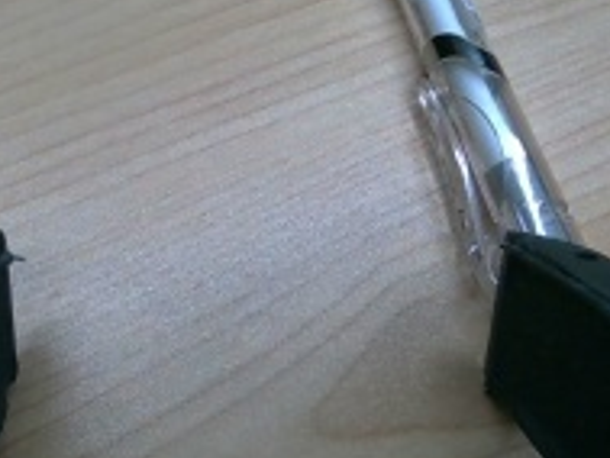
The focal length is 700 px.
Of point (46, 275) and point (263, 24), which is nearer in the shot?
point (46, 275)

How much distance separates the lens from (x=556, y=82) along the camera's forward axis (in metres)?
0.143

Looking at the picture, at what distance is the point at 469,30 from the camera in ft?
0.443

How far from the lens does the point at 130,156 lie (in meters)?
0.121

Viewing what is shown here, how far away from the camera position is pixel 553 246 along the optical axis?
0.295 ft

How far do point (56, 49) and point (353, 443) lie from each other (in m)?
0.090

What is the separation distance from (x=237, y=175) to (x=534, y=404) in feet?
0.195

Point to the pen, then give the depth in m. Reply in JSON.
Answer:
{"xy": [469, 104], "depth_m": 0.126}

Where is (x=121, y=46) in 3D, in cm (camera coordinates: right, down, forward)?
(-3.6, -3.6, 13.3)

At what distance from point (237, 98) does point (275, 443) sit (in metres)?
0.063

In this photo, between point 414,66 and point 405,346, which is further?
point 414,66

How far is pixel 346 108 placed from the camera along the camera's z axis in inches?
5.24

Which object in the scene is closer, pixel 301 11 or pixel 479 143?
pixel 479 143

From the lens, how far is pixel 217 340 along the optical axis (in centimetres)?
10.7

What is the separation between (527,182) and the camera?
11.9cm

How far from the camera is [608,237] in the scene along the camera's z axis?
0.415 ft

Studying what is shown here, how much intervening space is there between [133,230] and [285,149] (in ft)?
0.102

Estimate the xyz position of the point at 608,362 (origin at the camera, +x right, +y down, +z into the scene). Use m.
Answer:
(0.030, 0.014, 0.076)
